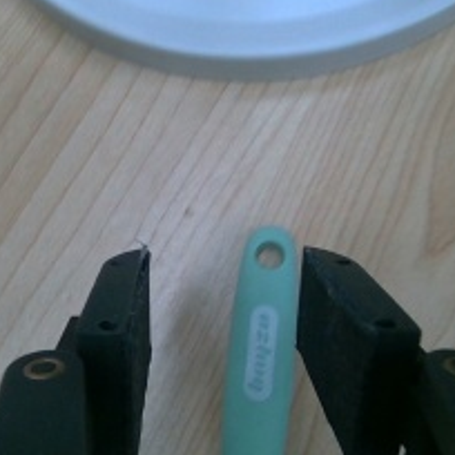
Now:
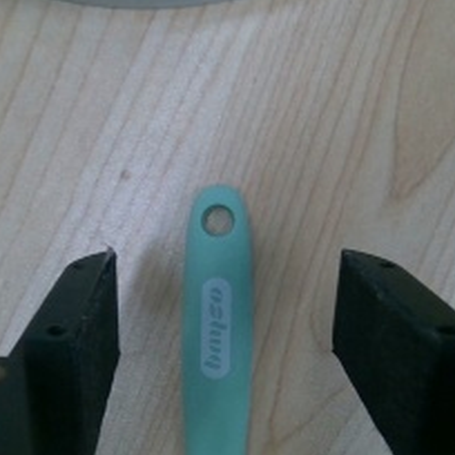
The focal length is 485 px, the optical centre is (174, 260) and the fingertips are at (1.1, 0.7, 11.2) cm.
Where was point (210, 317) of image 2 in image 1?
[257, 342]
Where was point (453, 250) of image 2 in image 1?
out of view
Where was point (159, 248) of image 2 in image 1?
[213, 279]
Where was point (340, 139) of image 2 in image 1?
[381, 198]
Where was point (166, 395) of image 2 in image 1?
[204, 420]
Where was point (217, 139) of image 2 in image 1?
[272, 189]
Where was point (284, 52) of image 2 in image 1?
[334, 123]
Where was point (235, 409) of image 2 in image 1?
[273, 434]
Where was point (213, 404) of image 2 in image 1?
[252, 426]
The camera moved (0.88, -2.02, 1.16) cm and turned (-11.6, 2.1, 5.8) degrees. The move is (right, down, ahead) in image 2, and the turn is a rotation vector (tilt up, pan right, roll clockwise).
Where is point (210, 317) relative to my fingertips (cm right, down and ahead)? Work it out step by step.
Match in image 1: (257, 342)
Lens distortion: small
Corrected for the turn = (257, 342) rotated by (11.6, -2.1, -5.8) degrees = (241, 235)
Shift in y = 235 - 317 = -82 px
Pixels from centre = 235 - 260 = -25 px
Depth = (focal length · move down - pixels from centre · move ahead) / shift = (485 · (-2.02) - (-25) · 1.16) / (-82) = (-979.7 - (-29)) / (-82) = -950.7 / (-82) = 11.6 cm
Right of the camera = (x - centre x) · depth / focal length = (210 - 174) · 11.6 / 485 = 0.9 cm
Down from the camera = (y - centre y) · depth / focal length = (317 - 260) · 11.6 / 485 = 1.4 cm
From the fingertips = (right, down, depth) - fingertips = (0.9, 1.4, 11.6) - (1.1, 0.7, 11.2) = (-0.2, 0.7, 0.4) cm
Is that point where the fingertips would close? yes
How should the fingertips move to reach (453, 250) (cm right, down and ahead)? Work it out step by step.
Match in image 1: out of view, so can't triangulate
Depth ≈ 11.8 cm
Right of the camera = (x - centre x) · depth / focal length = (453 - 174) · 11.8 / 485 = 6.8 cm
Down from the camera = (y - centre y) · depth / focal length = (250 - 260) · 11.8 / 485 = -0.2 cm
From the fingertips = (right, down, depth) - fingertips = (6.8, -0.2, 11.8) - (1.1, 0.7, 11.2) = (5.7, -0.9, 0.6) cm
Is that point where the fingertips would close? no
